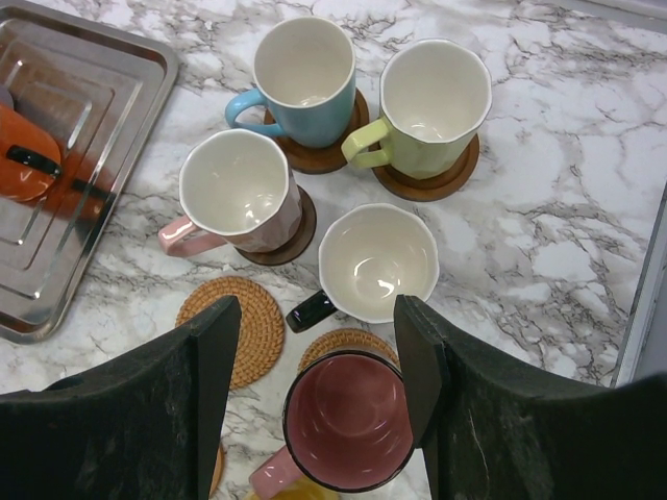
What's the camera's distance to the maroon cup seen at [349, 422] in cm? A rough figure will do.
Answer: Roughly 36 centimetres.
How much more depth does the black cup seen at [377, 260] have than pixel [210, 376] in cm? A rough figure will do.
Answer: Roughly 27 centimetres.
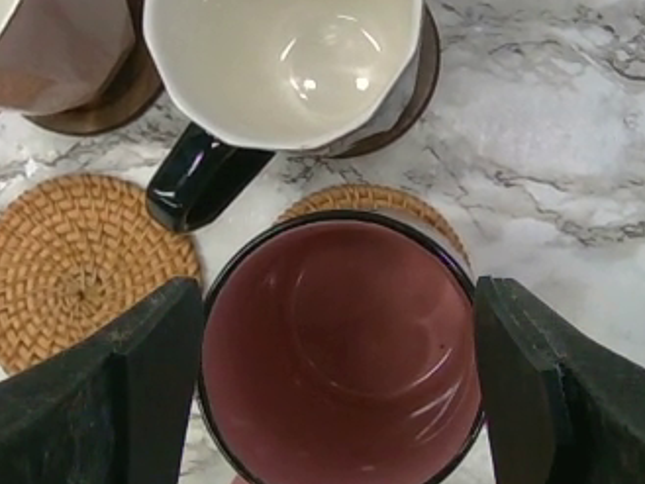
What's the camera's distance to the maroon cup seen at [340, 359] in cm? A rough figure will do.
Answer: Roughly 33 centimetres.
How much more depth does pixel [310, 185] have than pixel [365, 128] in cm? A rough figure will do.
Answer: Roughly 11 centimetres.
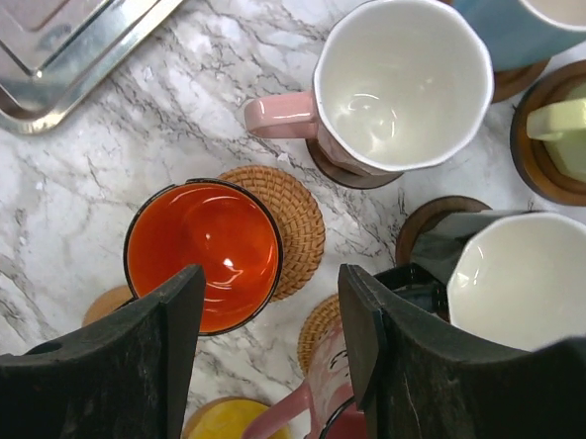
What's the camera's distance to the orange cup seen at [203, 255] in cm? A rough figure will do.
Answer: Roughly 28 centimetres.
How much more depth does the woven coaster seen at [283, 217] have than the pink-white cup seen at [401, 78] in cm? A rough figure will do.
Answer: Roughly 6 centimetres.
